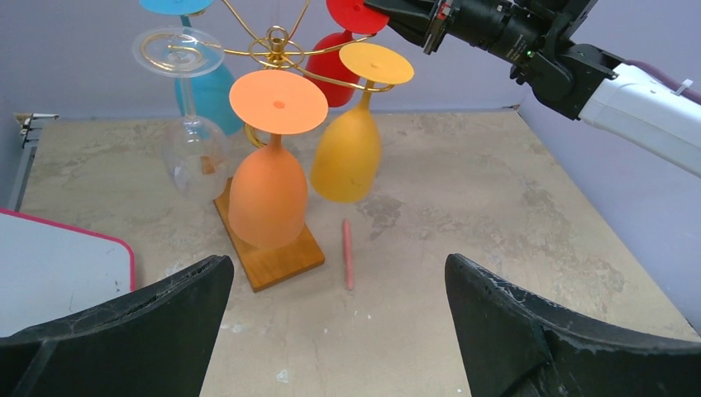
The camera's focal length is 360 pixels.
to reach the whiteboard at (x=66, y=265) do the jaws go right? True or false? False.
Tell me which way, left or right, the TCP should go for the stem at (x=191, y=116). Left.
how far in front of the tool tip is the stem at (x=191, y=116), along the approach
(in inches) 8.6 inches.
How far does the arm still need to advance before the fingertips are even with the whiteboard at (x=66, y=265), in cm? 14.0 centimetres.
